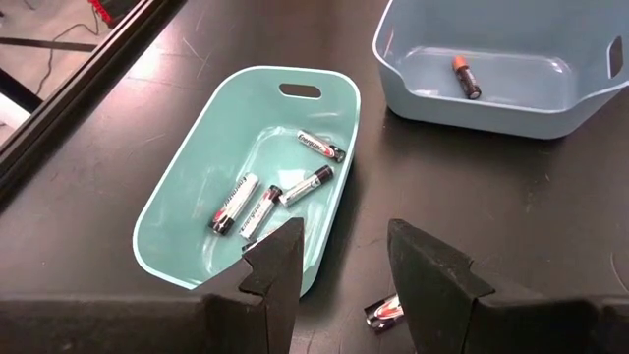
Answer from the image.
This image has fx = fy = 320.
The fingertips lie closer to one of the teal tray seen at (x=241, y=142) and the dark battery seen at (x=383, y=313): the dark battery.
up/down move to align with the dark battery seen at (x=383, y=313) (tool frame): Down: 3.0 inches.
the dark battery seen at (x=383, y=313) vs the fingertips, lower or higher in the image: Lower.
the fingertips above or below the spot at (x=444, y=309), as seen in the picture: Above.
